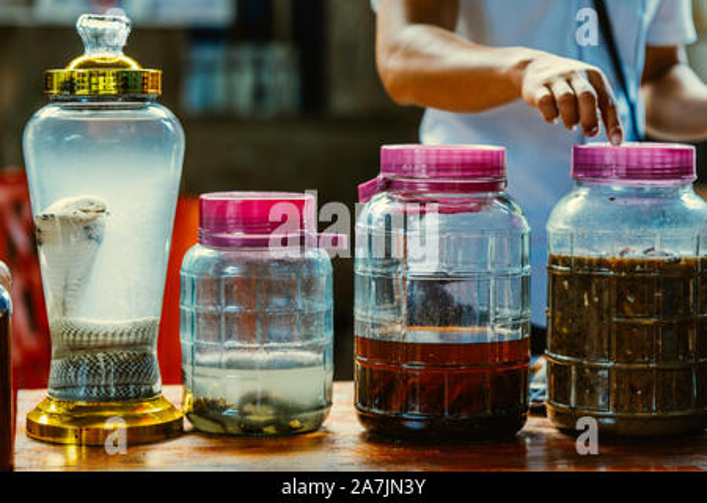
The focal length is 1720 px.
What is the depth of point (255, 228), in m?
1.64
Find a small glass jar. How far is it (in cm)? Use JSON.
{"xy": [440, 296], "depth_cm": 163.4}
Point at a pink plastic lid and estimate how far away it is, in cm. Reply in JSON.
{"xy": [439, 168], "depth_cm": 163.3}
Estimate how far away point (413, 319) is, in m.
1.64
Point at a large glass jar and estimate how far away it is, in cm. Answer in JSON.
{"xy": [102, 239], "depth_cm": 166.5}
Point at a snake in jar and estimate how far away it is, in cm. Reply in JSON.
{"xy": [85, 338], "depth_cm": 167.0}
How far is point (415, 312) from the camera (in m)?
1.64
